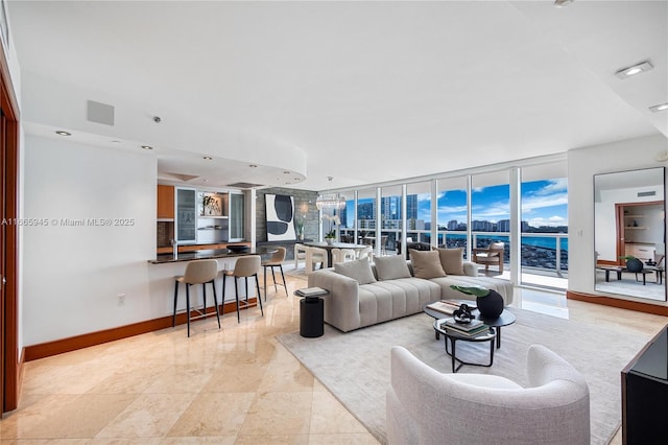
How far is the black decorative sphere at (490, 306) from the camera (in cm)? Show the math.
Opposite edges: (490, 289), (490, 320)
Physical size ≈ 32.2 cm
Size in pixels = 320 - 289 = 31 px
Focal length ≈ 280 px
Depth = focal length × physical size / size in pixels = 280 × 32.2 / 31 = 290.8 cm
